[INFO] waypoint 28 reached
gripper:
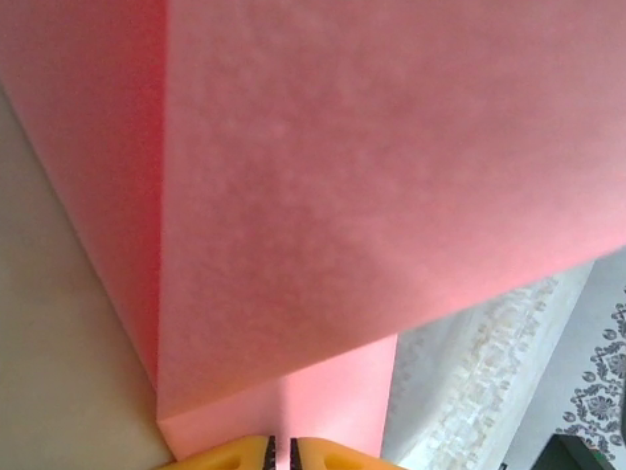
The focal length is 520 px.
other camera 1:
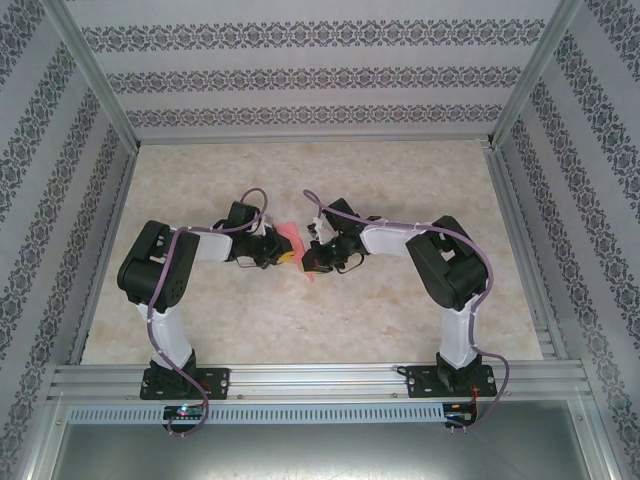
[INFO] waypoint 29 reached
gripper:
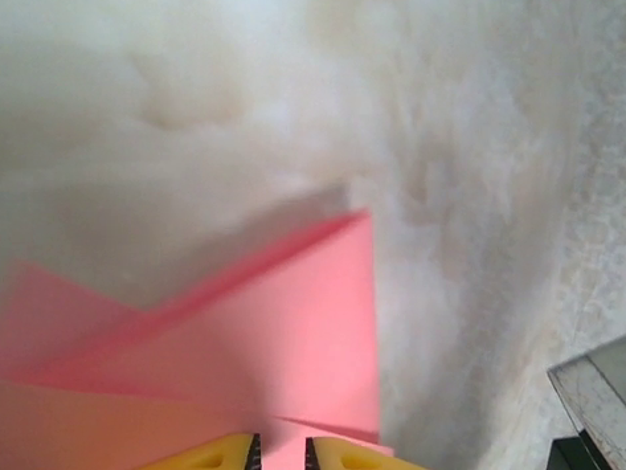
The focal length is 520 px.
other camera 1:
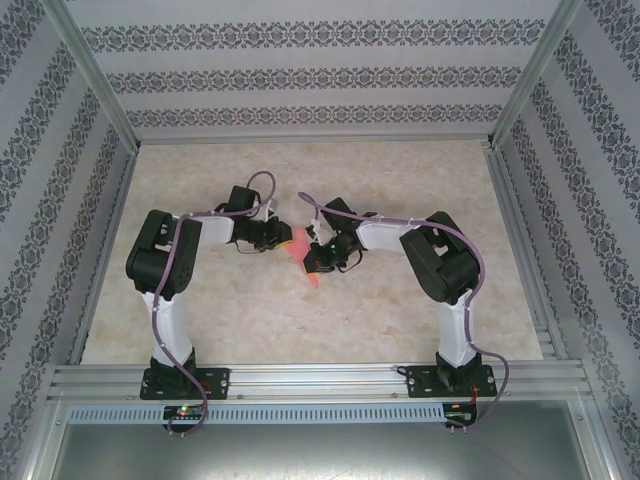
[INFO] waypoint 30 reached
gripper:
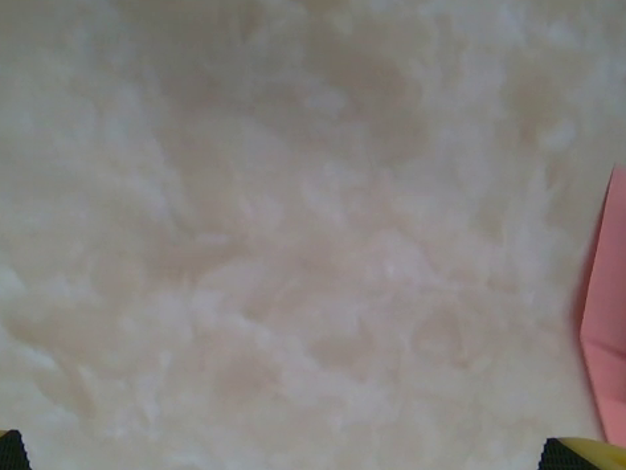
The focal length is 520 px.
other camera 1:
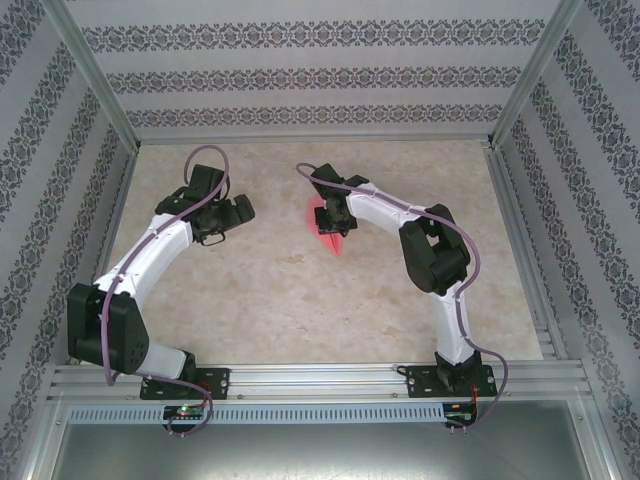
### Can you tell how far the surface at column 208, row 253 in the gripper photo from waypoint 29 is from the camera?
8.3 centimeters.

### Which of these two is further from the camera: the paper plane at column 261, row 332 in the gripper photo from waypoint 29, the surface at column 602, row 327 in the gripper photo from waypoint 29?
The surface at column 602, row 327 in the gripper photo from waypoint 29 is the farther one.

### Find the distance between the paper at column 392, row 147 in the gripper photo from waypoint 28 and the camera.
It's roughly 5.6 centimeters from the lens.

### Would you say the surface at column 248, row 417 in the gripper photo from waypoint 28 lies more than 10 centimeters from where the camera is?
no

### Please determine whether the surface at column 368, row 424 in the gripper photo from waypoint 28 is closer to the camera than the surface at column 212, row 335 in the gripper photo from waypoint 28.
no

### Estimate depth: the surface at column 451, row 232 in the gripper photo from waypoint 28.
6.2 centimeters from the camera.

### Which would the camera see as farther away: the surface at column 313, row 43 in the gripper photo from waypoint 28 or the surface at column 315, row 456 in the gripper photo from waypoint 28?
The more distant is the surface at column 315, row 456 in the gripper photo from waypoint 28.

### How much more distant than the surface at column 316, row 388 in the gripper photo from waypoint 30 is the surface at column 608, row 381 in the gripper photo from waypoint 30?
The gap is 5.4 centimeters.

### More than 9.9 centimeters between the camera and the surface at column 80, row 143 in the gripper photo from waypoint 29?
no

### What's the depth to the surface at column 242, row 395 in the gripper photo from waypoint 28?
Roughly 8.0 centimeters from the viewpoint.

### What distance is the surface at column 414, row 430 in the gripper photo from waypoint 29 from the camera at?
Roughly 15.8 centimeters.

